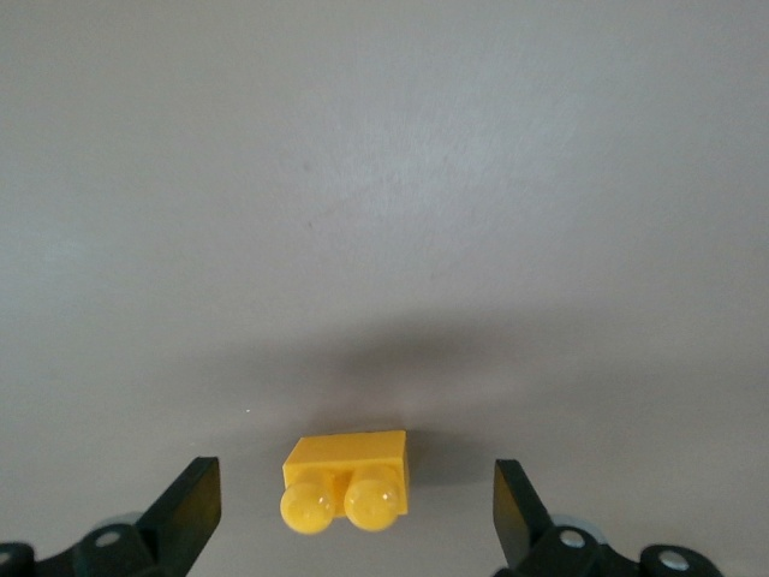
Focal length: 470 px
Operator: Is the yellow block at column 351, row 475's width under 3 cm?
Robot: no
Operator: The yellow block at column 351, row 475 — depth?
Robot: around 24 cm
